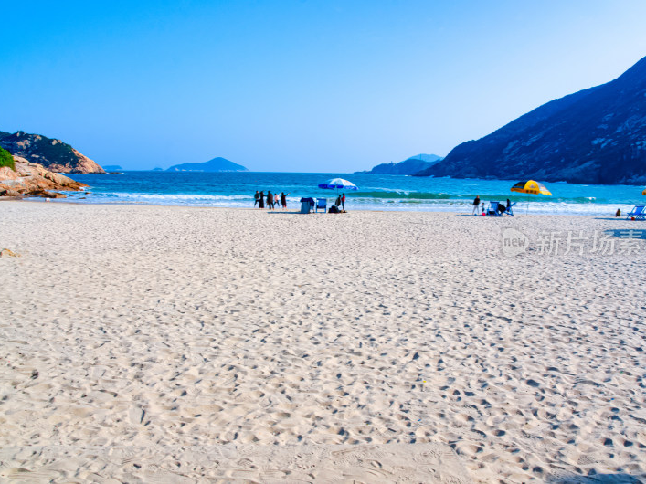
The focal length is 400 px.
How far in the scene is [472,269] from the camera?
9.43 metres

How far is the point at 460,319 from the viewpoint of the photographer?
5918 mm

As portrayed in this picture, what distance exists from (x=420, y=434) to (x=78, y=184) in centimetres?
5259

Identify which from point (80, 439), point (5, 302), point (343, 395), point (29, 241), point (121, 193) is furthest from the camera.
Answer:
point (121, 193)

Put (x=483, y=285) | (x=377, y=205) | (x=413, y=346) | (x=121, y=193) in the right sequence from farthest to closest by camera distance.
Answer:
(x=121, y=193)
(x=377, y=205)
(x=483, y=285)
(x=413, y=346)

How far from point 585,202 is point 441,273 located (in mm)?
41431

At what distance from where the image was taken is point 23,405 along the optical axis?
11.9 feet

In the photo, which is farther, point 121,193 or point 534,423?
point 121,193

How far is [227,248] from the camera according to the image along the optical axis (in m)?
11.9

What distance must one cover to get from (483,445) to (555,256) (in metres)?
10.1

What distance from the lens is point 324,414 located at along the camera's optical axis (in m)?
3.48

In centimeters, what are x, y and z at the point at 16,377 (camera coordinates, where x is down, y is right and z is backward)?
(134, -301, -412)

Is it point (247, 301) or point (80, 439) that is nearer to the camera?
point (80, 439)

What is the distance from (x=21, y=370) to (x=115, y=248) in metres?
7.90

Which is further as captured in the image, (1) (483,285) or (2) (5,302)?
(1) (483,285)

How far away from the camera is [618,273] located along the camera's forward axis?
9.02m

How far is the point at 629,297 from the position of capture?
23.3ft

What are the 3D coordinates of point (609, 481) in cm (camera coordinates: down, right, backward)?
(162, 193, -265)

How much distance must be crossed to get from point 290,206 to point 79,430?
28.5m

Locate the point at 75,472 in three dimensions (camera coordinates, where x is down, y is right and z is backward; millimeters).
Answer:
(1540, -1648, -2772)

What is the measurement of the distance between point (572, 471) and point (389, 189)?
230 ft

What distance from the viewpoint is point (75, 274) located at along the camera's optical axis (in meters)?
8.40

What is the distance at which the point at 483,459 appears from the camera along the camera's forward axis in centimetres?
289
